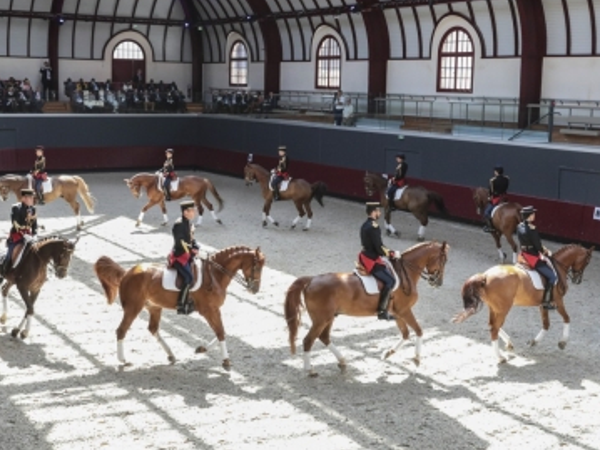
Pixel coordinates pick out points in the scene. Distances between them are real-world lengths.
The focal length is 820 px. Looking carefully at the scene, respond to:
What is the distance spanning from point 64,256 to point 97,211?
12779 millimetres

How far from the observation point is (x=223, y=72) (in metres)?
44.1

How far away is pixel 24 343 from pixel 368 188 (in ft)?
39.1

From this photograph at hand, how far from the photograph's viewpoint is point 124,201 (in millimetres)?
26198

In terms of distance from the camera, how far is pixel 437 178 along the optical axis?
2483 centimetres

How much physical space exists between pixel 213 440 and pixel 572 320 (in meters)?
7.26

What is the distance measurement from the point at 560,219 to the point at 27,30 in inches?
1153

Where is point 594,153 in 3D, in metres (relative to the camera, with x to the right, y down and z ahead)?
(7.21, -1.76, 20.07)

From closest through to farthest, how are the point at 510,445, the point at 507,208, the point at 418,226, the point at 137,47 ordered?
the point at 510,445, the point at 507,208, the point at 418,226, the point at 137,47

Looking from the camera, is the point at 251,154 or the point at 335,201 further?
the point at 251,154

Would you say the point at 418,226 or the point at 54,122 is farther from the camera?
the point at 54,122

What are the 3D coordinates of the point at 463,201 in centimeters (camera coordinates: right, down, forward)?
(475, -68, 2382)

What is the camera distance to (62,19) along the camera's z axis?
4007 centimetres

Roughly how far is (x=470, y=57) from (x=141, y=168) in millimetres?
14650

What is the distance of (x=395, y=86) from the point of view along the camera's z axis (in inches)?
1318

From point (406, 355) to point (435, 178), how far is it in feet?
45.8

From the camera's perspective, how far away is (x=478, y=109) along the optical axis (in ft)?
81.8

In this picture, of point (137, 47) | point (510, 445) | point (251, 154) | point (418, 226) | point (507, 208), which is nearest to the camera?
point (510, 445)

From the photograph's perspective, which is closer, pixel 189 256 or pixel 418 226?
pixel 189 256

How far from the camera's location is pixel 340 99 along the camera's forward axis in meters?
32.8

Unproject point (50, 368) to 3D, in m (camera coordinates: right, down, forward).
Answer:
(-3.25, 1.88, 10.84)

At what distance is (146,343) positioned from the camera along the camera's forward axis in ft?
39.2

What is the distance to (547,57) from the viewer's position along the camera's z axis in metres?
27.3
